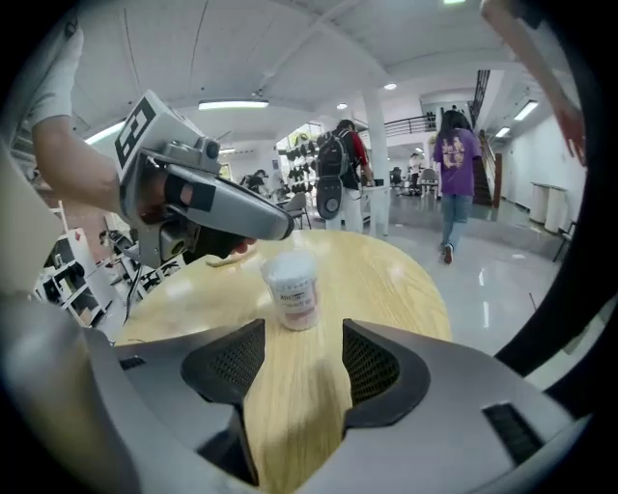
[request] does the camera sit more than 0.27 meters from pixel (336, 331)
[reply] no
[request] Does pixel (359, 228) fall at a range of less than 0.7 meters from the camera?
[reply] no
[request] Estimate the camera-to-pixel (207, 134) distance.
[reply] about 2.54 meters
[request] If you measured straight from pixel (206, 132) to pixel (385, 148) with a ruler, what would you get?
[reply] about 3.88 meters
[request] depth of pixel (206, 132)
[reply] about 2.45 meters
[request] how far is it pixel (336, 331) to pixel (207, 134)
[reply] about 4.40 meters
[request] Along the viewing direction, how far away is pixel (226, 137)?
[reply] about 3.00 meters
